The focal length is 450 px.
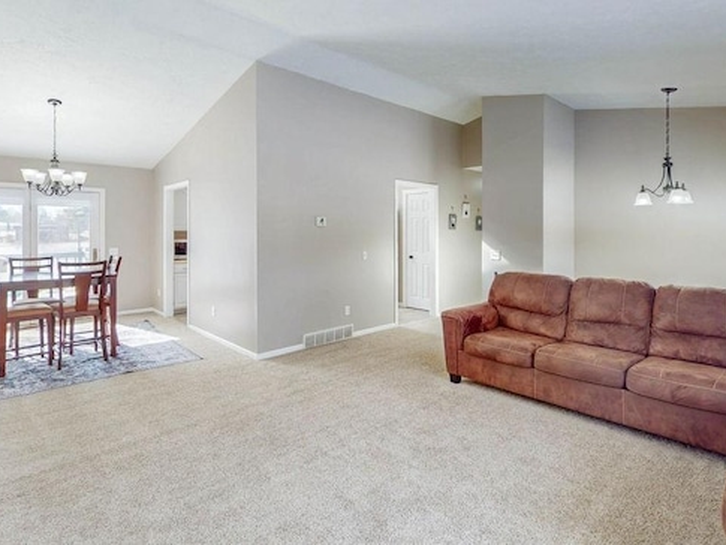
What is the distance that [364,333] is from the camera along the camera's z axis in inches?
237

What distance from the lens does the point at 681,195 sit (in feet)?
14.8

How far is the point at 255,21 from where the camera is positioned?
4.01m

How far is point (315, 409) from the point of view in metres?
3.52

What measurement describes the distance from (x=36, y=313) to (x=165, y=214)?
9.84 ft

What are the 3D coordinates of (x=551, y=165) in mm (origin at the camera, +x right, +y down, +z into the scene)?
(2359, -1337, 5613)

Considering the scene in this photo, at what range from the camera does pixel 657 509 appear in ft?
7.29

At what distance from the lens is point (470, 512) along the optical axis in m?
2.21

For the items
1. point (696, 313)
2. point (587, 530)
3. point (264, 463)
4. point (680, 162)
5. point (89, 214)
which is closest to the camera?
point (587, 530)

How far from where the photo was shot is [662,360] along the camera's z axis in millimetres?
3200

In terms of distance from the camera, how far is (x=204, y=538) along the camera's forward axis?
6.67 feet

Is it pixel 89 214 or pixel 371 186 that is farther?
pixel 89 214

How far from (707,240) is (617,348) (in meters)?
3.18

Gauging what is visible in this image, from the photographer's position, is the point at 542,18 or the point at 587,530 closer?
the point at 587,530

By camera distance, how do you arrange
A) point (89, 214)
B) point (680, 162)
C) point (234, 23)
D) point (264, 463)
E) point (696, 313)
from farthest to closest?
point (89, 214)
point (680, 162)
point (234, 23)
point (696, 313)
point (264, 463)

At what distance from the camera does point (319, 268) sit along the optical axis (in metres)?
5.47

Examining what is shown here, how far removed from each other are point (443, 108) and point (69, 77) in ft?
15.3

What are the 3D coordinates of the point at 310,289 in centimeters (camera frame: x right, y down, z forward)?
(-63, 21, 539)

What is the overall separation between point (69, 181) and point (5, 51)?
5.57ft

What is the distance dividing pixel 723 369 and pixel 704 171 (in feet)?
11.7

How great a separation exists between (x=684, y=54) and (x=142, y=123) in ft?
19.8

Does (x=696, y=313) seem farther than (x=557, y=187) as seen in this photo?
No

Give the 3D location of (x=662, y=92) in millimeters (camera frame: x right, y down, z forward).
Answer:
(3321, -1999, 4982)
